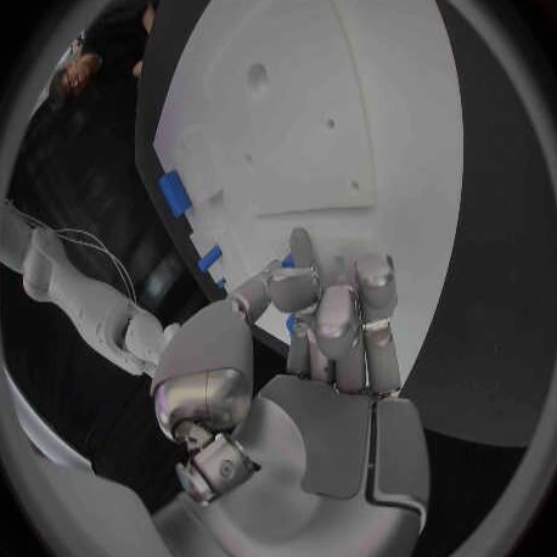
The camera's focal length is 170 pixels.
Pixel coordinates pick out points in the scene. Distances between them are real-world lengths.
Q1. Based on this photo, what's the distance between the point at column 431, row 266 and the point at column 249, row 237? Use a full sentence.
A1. Measured point to point, the point at column 431, row 266 and the point at column 249, row 237 are 17.1 cm apart.

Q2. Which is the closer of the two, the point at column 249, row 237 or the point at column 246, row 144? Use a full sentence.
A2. Of the point at column 249, row 237 and the point at column 246, row 144, the shallower in depth is the point at column 246, row 144.

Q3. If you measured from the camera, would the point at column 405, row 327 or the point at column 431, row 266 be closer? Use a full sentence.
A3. Checking the point at column 405, row 327 against the point at column 431, row 266, the one with less depth is the point at column 431, row 266.

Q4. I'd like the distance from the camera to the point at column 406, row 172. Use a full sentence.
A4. The point at column 406, row 172 has a depth from the camera of 6.3 cm.

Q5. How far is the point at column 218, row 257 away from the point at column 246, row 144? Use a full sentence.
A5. The vector from the point at column 218, row 257 to the point at column 246, row 144 has a length of 14.0 cm.

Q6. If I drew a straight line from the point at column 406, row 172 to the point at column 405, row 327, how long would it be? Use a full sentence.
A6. Taking depth into account, the point at column 406, row 172 and the point at column 405, row 327 are 10.5 cm apart.

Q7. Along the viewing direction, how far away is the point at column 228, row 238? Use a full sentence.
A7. The point at column 228, row 238 has a depth from the camera of 20.7 cm.

